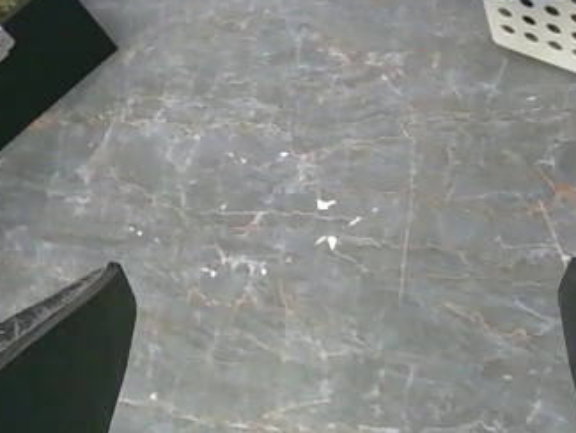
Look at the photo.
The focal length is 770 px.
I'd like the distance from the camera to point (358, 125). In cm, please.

46.4 centimetres

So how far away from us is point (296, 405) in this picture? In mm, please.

398 millimetres

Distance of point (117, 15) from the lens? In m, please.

0.578 metres

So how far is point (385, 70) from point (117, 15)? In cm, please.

22.1 centimetres

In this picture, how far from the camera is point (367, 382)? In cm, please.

39.1 centimetres

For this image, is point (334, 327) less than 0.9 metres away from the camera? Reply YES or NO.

YES

